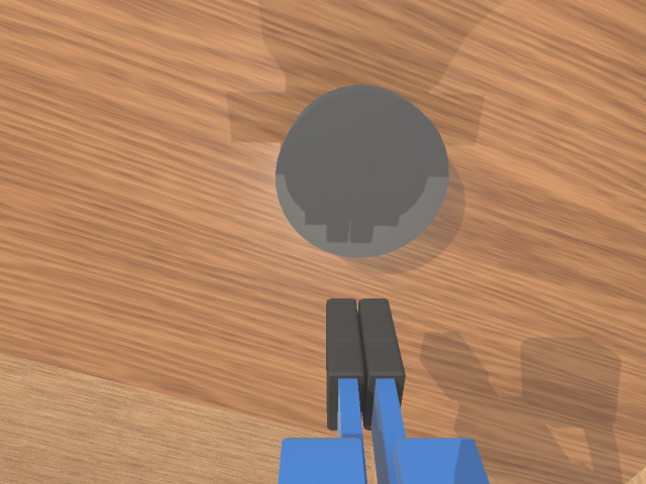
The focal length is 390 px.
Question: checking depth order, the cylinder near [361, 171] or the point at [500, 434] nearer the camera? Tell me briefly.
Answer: the cylinder near [361, 171]

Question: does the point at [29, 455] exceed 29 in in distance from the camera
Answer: yes

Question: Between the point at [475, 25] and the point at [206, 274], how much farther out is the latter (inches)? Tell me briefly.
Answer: Roughly 2.0 in farther from the camera.

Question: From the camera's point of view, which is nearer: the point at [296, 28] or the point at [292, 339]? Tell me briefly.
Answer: the point at [296, 28]

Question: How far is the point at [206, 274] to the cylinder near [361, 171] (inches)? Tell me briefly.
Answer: Straight line: 3.8 in.

